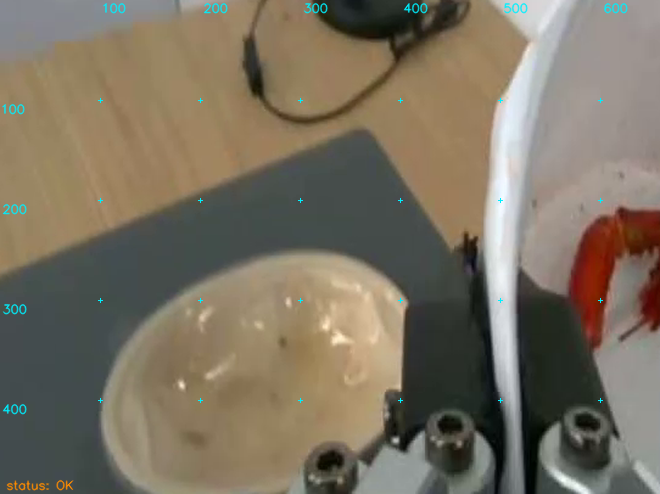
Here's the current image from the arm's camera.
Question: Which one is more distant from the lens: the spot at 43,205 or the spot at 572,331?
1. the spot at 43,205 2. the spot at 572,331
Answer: 1.

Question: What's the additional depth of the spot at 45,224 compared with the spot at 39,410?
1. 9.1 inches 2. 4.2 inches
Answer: 2.

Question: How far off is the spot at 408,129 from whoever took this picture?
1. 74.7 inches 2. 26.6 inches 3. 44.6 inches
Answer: 2.

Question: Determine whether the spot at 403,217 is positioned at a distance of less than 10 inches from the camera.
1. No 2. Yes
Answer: 1.

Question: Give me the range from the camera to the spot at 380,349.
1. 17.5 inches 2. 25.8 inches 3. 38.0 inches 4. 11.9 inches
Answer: 1.

